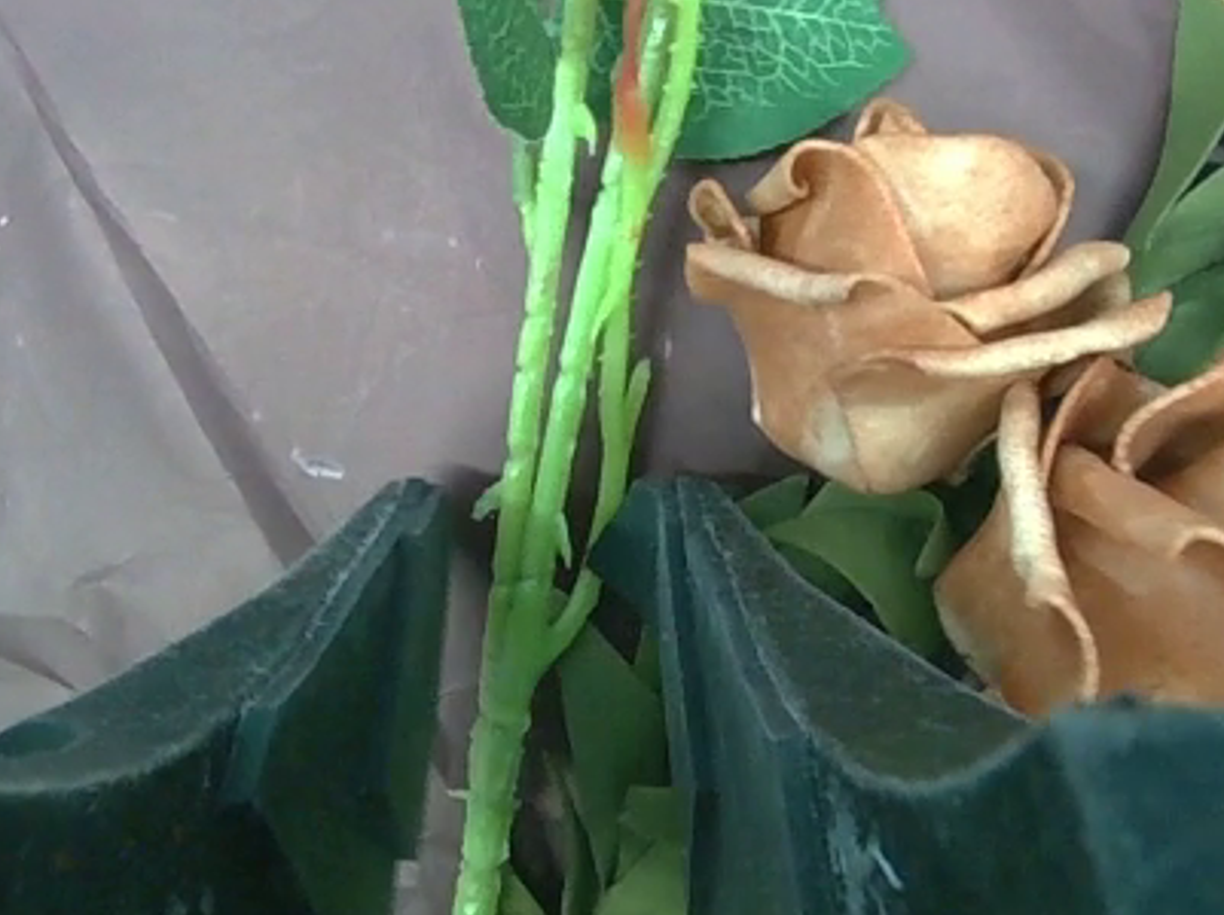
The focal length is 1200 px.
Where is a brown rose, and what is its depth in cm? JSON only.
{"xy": [895, 285], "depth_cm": 10.5}
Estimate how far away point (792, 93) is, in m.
0.131
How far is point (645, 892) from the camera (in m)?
0.132
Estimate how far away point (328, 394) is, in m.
0.158
